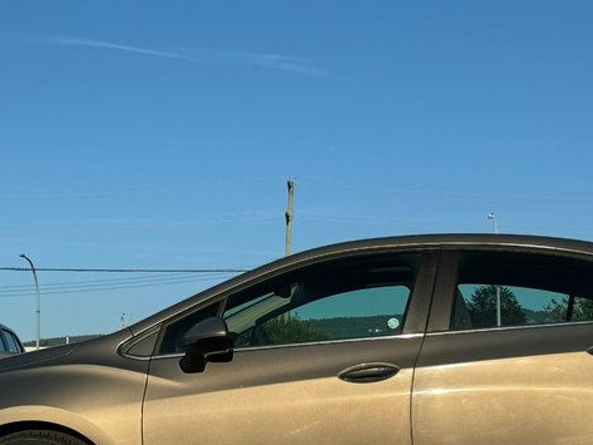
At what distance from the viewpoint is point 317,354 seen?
236 inches

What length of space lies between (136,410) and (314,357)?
849 mm

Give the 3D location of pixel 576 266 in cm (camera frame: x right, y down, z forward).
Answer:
(138, 22, 623)

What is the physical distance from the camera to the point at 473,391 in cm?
582

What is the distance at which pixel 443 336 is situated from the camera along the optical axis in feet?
19.7

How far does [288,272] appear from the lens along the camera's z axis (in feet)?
20.7

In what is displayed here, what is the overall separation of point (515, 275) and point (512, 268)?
0.04 meters

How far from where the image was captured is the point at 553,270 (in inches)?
245

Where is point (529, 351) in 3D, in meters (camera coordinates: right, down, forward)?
(1.08, 0.60, 5.89)

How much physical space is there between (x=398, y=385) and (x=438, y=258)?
75 centimetres

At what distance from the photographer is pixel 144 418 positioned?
589 cm

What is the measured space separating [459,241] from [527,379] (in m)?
0.85

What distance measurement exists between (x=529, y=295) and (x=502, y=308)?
155 mm

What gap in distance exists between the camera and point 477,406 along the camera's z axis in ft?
19.1

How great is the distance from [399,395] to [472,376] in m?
0.35

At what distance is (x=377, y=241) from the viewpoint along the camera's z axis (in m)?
6.42

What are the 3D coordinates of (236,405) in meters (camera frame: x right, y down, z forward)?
(-0.27, 0.84, 5.87)

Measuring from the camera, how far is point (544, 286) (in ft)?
20.3
